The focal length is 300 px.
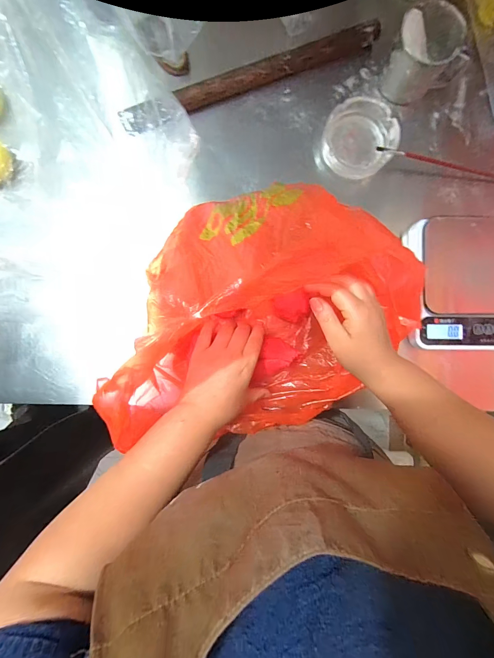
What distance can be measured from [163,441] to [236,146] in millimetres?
428

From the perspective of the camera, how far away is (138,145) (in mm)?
452

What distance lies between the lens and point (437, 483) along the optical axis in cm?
21.2

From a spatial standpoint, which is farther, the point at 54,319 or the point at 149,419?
the point at 54,319

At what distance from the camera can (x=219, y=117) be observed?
454mm

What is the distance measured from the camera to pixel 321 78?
1.491 feet

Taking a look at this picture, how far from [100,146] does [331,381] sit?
1.564ft

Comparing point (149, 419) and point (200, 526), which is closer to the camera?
point (200, 526)

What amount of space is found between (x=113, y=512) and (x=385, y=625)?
8.45 inches

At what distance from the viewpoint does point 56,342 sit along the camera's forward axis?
45.4 cm

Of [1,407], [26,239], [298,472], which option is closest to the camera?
[298,472]

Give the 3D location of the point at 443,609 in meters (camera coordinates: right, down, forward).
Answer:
(0.093, 0.133, 0.141)

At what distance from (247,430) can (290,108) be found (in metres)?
0.473

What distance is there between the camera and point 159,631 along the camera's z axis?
147 mm

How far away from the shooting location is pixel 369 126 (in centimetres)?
45.0

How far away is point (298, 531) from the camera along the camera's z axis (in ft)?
0.481

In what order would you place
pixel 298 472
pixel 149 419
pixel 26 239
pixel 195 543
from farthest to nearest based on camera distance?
pixel 26 239
pixel 149 419
pixel 298 472
pixel 195 543

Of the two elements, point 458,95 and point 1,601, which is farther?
point 458,95

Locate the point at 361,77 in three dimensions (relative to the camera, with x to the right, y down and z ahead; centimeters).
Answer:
(17.6, -38.5, 45.7)

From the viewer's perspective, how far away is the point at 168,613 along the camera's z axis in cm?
15.4

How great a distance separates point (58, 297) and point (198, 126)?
1.103 feet

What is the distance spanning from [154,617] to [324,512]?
10.2cm

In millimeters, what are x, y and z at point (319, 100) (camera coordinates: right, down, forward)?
(110, -349, 454)
